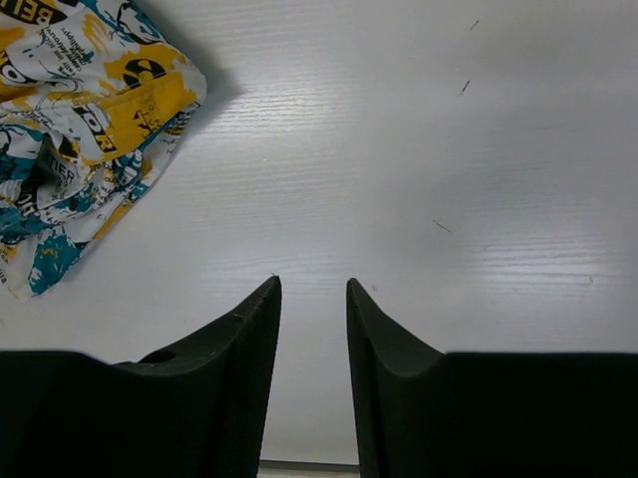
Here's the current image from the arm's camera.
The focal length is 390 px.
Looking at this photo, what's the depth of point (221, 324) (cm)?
9.9
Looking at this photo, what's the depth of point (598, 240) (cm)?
27.7
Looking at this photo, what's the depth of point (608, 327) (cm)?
29.8
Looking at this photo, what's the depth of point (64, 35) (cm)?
22.9
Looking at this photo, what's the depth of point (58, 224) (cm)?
30.6
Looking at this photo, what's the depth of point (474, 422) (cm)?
3.4
